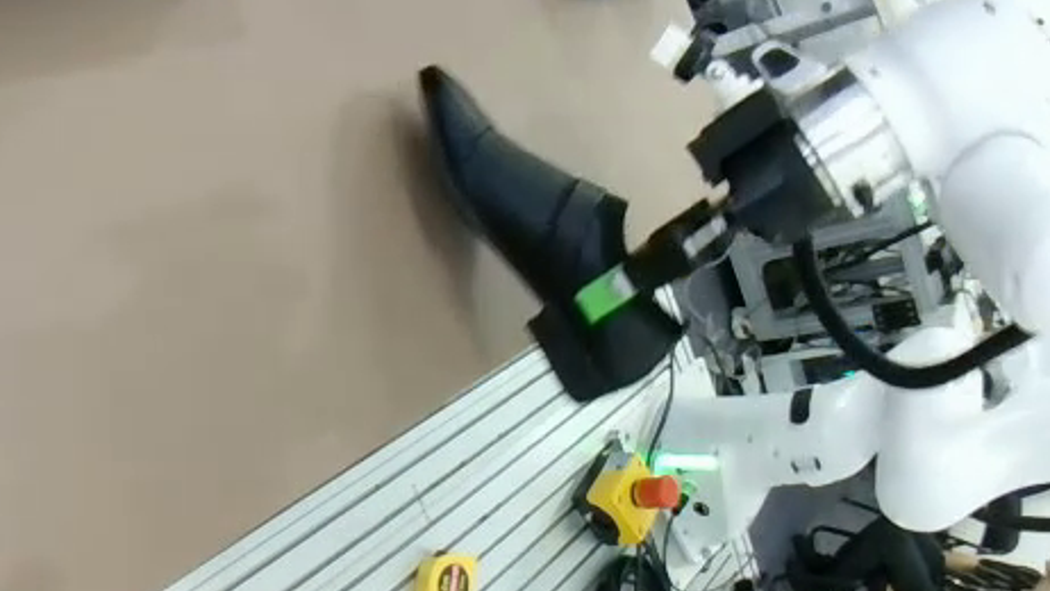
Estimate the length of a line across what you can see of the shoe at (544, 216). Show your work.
True size ≈ 8.3 cm
Edge pixels: (495, 246), (597, 186)
Size in the image = √((597 − 495)² + (246 − 186)²) = 118 px
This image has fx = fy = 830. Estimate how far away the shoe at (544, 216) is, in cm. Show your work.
Distance from the camera = focal length × true size ÷ size in the image = 830 × 8.3 ÷ 118 = 58.4 cm
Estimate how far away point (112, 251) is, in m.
0.441
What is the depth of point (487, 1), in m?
0.679
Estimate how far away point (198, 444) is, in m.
0.471
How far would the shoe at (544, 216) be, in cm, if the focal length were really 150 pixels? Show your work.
Distance from the camera = focal length × true size ÷ size in the image = 150 × 8.3 ÷ 118 = 10.6 cm
